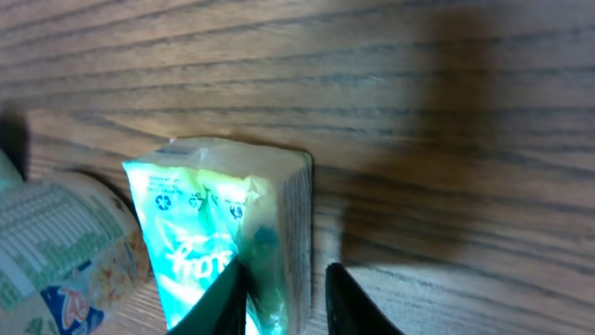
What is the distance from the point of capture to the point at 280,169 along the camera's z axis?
0.084 meters

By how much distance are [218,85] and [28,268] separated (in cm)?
8.2

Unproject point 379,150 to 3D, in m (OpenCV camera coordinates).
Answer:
(0.024, -0.004, 0.084)

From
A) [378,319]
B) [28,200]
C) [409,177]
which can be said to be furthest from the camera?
[28,200]

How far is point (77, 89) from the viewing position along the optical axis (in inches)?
4.62

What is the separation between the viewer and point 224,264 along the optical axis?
3.61 inches

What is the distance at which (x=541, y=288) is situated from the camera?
82 millimetres

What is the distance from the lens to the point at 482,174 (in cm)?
7.7

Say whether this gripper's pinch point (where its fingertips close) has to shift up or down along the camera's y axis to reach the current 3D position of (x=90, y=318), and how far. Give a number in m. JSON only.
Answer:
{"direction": "down", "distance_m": 0.021}

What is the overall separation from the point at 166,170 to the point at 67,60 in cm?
6.9

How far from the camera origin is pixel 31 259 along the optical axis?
9.5 centimetres

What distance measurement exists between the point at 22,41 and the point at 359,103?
0.441ft

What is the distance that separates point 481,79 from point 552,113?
0.056 ft

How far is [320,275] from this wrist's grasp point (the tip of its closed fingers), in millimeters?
16

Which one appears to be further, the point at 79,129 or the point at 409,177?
the point at 79,129

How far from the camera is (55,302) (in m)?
0.096

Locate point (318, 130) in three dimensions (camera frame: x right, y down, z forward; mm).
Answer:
(7, -10, 89)

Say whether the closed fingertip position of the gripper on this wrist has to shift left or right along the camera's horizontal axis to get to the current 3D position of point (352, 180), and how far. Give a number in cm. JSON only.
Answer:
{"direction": "right", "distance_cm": 1.7}

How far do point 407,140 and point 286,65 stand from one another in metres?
0.039

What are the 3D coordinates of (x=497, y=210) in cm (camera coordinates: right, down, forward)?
(5.4, 1.2, 7.9)

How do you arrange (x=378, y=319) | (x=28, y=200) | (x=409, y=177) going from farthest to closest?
(x=28, y=200) > (x=409, y=177) > (x=378, y=319)

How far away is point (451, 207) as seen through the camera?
83 millimetres

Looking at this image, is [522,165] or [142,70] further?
[142,70]

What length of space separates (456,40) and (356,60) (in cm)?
2.3

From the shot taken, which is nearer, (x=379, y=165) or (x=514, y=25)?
(x=514, y=25)

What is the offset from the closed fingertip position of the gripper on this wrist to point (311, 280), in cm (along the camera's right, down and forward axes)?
(0.6, 0.7, 1.5)

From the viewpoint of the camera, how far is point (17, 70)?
0.412 ft
